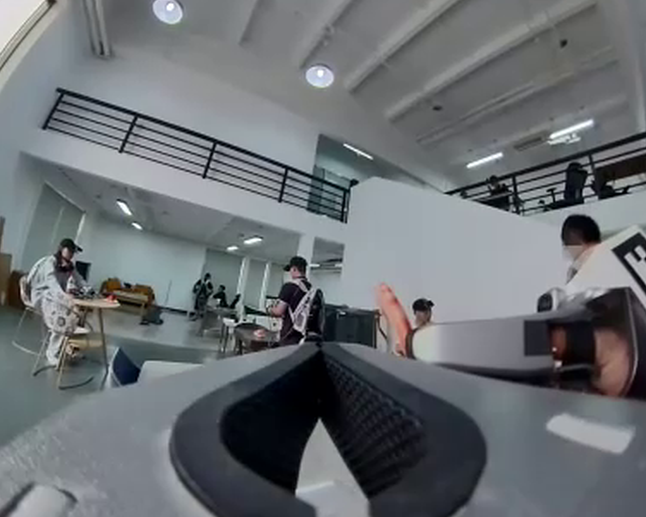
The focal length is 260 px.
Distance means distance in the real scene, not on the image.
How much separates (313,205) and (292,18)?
354.5cm

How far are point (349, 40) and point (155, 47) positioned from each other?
3.65 meters

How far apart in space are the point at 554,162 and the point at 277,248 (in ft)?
19.02

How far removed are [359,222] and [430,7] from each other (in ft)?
13.04

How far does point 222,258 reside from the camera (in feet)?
22.37

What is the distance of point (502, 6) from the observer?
2438mm

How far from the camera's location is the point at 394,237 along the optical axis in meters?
3.99

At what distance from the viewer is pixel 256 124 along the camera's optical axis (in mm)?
4441

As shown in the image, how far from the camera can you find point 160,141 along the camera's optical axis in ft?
11.57

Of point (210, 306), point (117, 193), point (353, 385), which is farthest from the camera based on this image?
point (210, 306)

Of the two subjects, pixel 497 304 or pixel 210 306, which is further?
pixel 210 306

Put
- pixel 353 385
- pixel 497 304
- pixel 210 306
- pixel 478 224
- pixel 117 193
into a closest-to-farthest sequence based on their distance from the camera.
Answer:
pixel 353 385, pixel 497 304, pixel 478 224, pixel 117 193, pixel 210 306

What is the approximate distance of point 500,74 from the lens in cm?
372.2

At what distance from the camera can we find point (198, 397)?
0.07m

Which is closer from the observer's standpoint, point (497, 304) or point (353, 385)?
point (353, 385)

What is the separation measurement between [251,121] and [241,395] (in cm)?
522.9

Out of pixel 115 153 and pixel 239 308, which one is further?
pixel 239 308

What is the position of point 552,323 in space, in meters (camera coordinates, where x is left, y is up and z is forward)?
(-0.115, -0.037, 0.107)

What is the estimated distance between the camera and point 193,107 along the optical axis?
3.79m

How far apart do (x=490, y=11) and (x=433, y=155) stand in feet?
14.15

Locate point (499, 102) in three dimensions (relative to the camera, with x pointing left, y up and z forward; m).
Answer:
(-3.847, 3.260, 4.322)

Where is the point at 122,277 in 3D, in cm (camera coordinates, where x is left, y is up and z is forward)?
(504.7, -61.6, 567.1)

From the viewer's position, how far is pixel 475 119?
496.3cm
